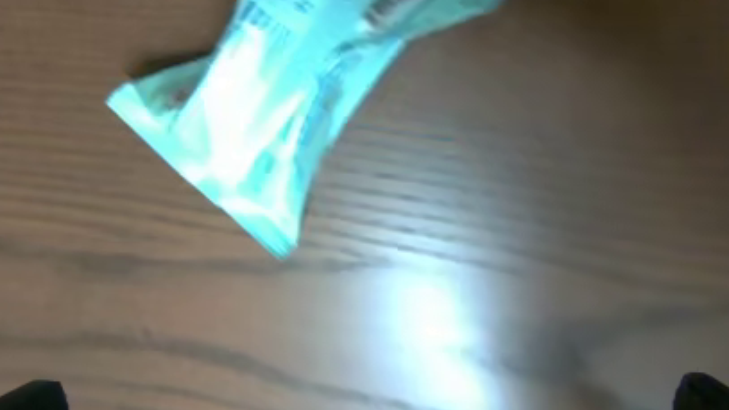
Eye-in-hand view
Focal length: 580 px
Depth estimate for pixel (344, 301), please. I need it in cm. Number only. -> 24.6
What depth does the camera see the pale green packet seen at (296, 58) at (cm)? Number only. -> 18.5
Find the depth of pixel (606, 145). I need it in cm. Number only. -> 21.5
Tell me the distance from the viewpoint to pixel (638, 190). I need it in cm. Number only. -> 21.8
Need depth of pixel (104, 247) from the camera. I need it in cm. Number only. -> 25.2
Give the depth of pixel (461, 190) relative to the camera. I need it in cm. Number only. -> 22.6
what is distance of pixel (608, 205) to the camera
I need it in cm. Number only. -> 22.1
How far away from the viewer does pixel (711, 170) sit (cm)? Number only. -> 21.3
